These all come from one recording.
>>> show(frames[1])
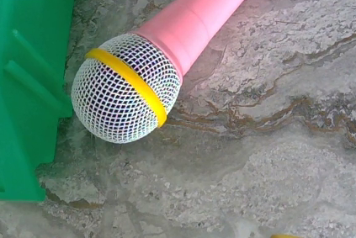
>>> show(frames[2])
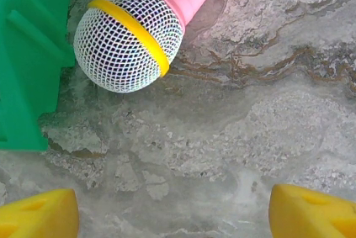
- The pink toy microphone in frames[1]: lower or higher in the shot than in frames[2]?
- lower
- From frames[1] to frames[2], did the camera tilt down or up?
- down
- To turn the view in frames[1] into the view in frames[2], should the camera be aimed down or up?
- down
